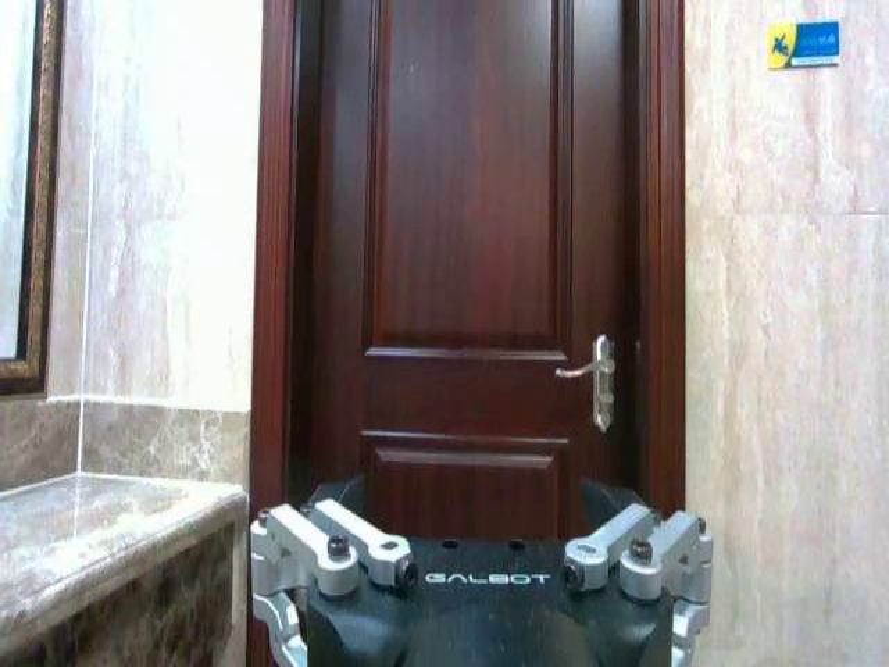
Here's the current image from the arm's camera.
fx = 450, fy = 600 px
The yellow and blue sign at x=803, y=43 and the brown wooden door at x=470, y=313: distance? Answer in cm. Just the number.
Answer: 75.0
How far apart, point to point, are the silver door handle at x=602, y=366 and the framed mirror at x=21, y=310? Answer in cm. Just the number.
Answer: 112.2
